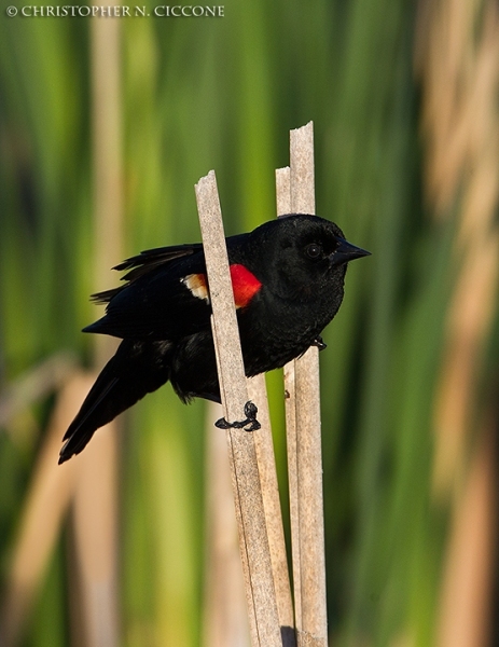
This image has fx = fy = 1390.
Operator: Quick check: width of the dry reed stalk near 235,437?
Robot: 11mm or so.
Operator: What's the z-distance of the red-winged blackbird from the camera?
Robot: Around 785mm.
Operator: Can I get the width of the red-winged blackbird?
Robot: Approximately 80mm.
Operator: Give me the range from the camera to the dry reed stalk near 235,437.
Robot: The depth is 653mm.
